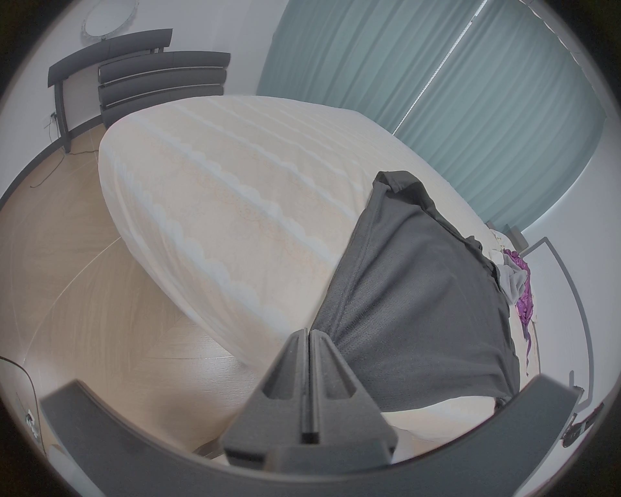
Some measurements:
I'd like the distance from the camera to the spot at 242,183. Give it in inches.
Approximately 6.4 in.
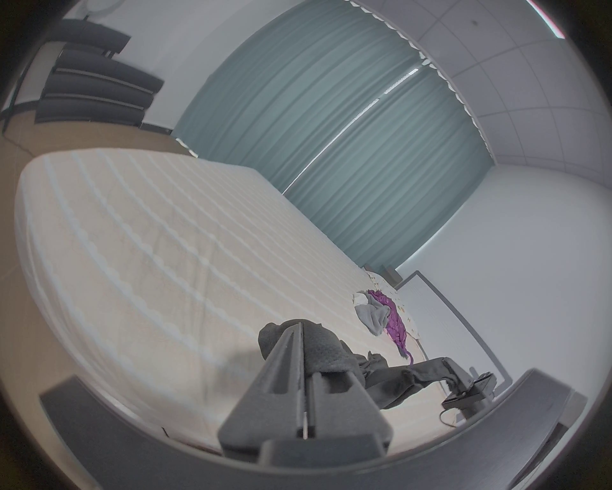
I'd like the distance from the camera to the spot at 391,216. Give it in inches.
Approximately 69.6 in.
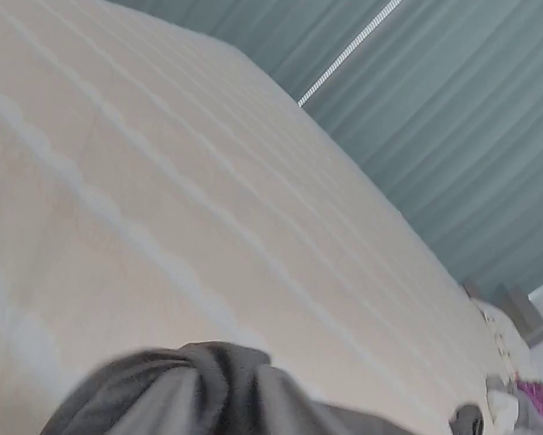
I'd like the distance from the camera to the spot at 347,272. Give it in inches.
Approximately 13.0 in.
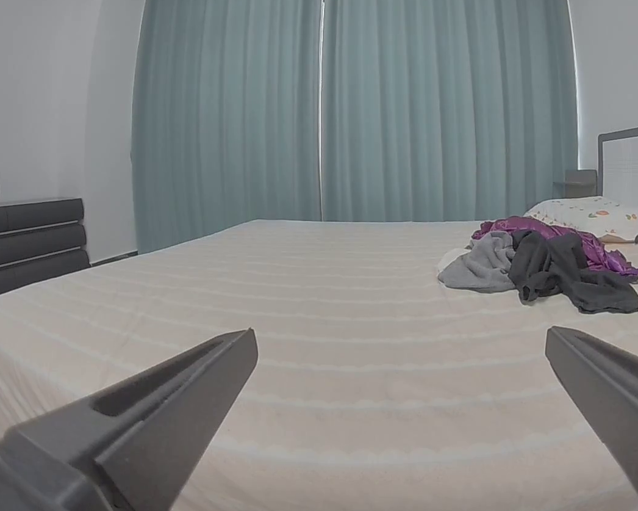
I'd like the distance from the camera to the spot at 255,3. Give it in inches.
Approximately 72.1 in.
